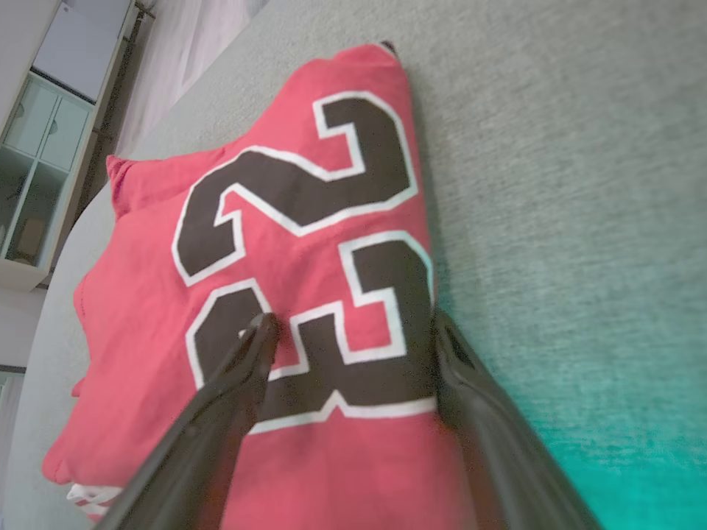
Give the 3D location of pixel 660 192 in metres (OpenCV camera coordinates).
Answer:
(0.063, -0.015, 0.076)

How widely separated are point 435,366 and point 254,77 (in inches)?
8.48

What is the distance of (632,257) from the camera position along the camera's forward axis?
75 mm

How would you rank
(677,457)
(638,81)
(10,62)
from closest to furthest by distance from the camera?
1. (677,457)
2. (638,81)
3. (10,62)

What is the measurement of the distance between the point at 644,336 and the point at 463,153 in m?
0.07

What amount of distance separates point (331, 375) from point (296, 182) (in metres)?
0.05

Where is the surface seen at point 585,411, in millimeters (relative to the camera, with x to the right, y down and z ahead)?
(48, 30, 72)

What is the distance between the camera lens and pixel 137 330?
12.6 cm

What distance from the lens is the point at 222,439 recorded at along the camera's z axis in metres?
0.07

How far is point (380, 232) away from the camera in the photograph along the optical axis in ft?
0.28

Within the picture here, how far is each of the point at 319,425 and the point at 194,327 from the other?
0.05m

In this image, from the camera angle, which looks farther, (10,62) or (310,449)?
(10,62)

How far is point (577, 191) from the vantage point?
0.09 m

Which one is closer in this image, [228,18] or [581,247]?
[581,247]

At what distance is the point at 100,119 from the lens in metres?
2.04

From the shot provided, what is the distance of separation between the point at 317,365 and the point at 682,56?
0.348ft

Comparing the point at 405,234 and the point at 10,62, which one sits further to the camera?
the point at 10,62

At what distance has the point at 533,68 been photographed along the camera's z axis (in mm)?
102

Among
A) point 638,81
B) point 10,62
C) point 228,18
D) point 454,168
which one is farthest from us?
point 10,62

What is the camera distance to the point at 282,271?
92 millimetres

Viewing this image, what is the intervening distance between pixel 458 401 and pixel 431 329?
1.8cm

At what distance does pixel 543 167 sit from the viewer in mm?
92

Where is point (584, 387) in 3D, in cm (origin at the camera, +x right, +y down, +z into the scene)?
(4.8, 2.5, 7.4)
